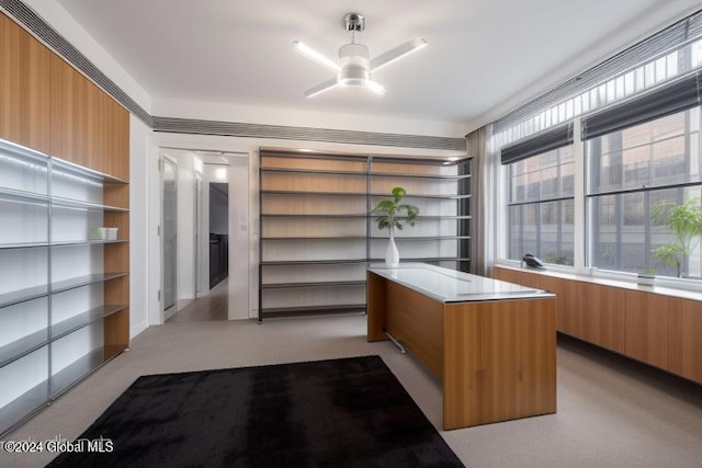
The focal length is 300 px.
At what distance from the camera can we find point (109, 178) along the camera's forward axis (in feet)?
8.90

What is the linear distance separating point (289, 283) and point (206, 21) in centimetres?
292

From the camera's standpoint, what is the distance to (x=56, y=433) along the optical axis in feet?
5.66

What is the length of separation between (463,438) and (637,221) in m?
2.65

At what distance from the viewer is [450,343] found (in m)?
1.71

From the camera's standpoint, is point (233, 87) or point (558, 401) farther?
point (233, 87)

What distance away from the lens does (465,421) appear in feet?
5.79

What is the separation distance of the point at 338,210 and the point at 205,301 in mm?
2902

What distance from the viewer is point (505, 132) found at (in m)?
4.22

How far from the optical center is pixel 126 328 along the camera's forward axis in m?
2.91

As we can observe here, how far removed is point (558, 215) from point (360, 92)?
283cm

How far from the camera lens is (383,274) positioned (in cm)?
277

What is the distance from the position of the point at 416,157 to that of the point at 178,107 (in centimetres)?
334

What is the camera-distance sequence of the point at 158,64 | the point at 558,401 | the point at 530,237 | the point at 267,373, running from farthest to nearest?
the point at 530,237 → the point at 158,64 → the point at 267,373 → the point at 558,401

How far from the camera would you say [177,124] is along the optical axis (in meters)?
3.87

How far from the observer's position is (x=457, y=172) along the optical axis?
487cm

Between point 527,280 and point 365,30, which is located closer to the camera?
point 365,30

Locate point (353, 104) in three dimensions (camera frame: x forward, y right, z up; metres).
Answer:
(4.08, 0.04, 1.79)

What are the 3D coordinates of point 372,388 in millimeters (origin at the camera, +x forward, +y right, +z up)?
(2195, 159, -1150)

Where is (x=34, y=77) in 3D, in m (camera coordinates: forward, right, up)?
(1.87, -2.00, 0.99)

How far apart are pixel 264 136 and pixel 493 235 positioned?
3.56m

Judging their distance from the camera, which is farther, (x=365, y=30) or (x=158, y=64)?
(x=158, y=64)

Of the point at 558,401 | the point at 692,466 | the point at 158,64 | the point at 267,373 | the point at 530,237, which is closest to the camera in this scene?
the point at 692,466
